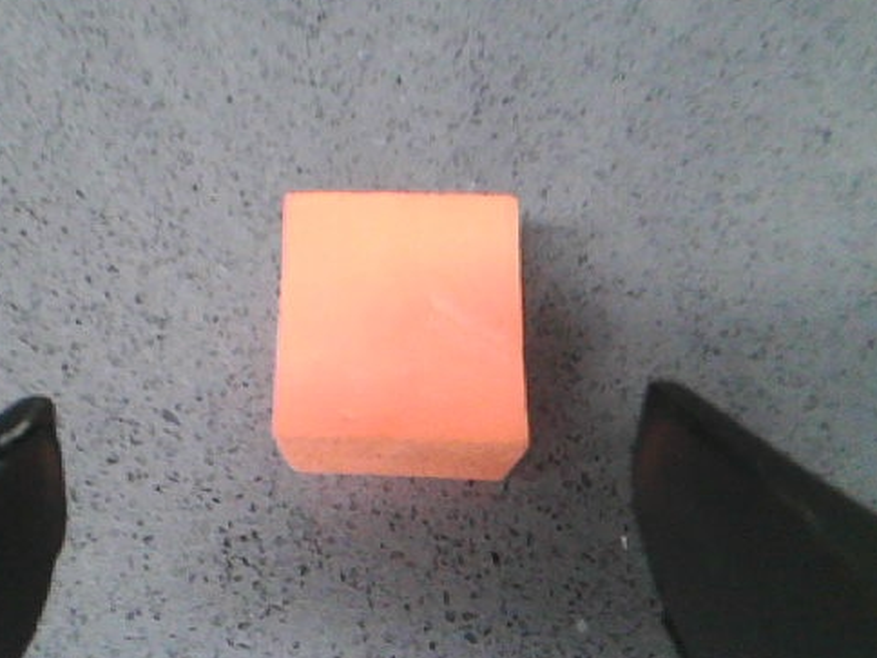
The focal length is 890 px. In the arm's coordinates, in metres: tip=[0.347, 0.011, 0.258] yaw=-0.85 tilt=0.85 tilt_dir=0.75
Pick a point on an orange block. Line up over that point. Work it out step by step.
Orange block: pixel (401, 325)
Going straight down, the gripper lands at: (389, 579)
Error right in the image ≈ 0.006 m
Error up in the image ≈ 0.049 m
Image right, in the arm's axes = (cos(yaw), sin(yaw)) = (cos(-0.85), sin(-0.85)) = (0.660, -0.751)
Image up, in the arm's axes = (-sin(yaw), cos(yaw)) = (0.751, 0.660)
Move = error right * image right + error up * image up = 0.006 * (0.660, -0.751) + 0.049 * (0.751, 0.660) = (0.041, 0.028) m
Target = tip + move = (0.347, 0.011) + (0.041, 0.028) = (0.388, 0.039) m
Distance to move = sqrt(0.041^2 + 0.028^2) = 0.050 m
Lined up before moving (within 0.02 m)? 0.050 >= 0.02, so no
